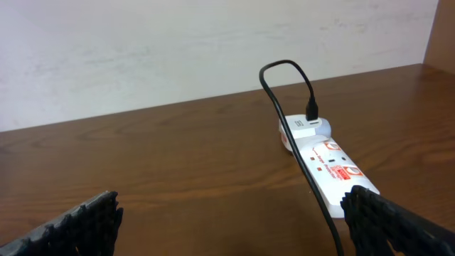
distance, fingertips to the small white adapter at [337, 174] - 24 centimetres
